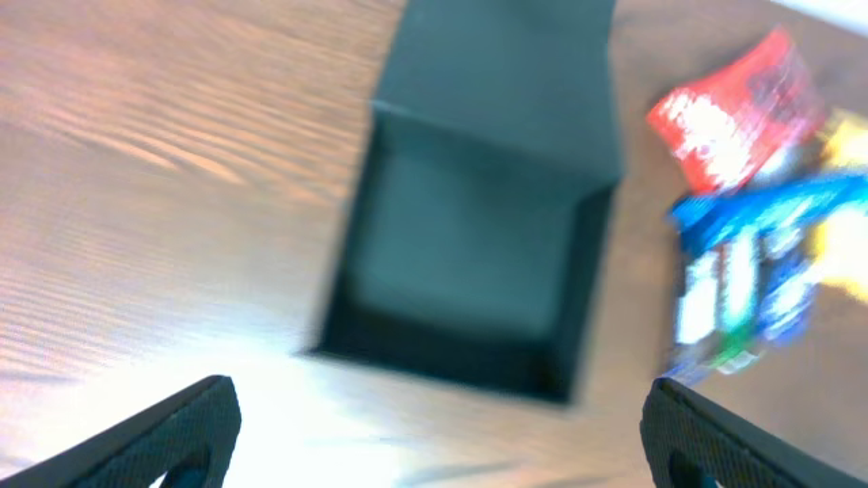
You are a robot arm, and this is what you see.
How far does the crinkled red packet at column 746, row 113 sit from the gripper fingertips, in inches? It's 17.5 in.
